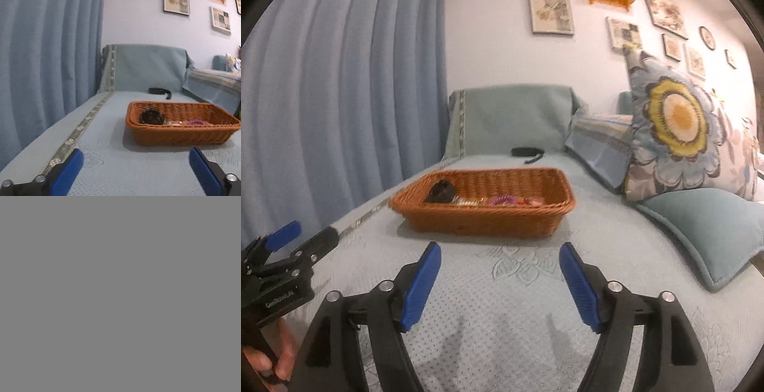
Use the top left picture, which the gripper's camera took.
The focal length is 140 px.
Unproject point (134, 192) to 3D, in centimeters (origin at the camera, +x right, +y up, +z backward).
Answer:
(1.7, -13.6, -16.4)

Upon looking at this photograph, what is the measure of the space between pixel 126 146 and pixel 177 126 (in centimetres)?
12.0

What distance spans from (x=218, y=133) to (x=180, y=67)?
1.056 meters

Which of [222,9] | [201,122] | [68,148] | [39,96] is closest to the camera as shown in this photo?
[68,148]

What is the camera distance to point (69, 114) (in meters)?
0.599

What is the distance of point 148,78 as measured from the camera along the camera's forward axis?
1187 mm

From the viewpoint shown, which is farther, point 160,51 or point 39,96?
point 160,51

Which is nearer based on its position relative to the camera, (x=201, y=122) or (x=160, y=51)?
(x=201, y=122)

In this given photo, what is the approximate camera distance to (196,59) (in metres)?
1.303

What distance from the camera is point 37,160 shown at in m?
0.240

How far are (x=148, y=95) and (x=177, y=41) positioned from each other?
777mm

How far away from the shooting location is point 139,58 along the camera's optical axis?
1.206 m

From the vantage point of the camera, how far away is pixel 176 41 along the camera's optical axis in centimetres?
128.5

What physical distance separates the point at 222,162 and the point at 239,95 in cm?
44.1

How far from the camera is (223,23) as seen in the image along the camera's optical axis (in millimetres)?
1138

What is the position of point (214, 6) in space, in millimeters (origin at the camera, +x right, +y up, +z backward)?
(1097, 1191, -1119)

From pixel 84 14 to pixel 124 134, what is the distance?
0.834m

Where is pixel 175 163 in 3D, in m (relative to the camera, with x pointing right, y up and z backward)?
(0.101, -0.121, -0.222)

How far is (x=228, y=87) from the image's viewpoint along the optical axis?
543 mm

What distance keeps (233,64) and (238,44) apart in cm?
54.9

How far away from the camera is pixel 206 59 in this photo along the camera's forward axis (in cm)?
128.4

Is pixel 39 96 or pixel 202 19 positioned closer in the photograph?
pixel 39 96

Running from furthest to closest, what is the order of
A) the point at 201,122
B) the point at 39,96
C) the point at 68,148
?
the point at 39,96 → the point at 201,122 → the point at 68,148
